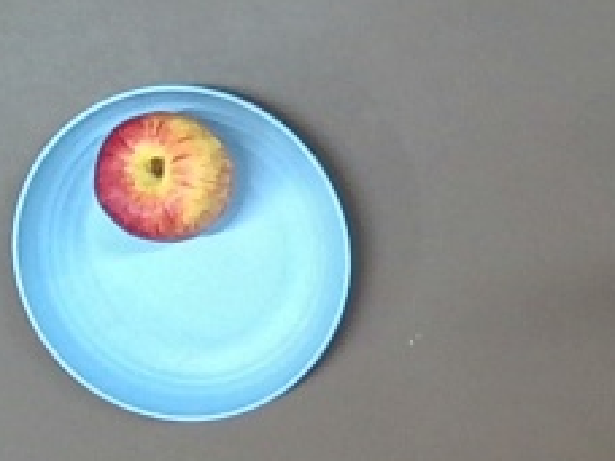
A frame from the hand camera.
Can you estimate how wide the apple at column 165, row 168 actually is in mm?
72

the blue plate at column 203, row 327, width
Measure in mm.
197

Compute the depth of the blue plate at column 203, row 327 in camera coordinates. Measure in mm.
635

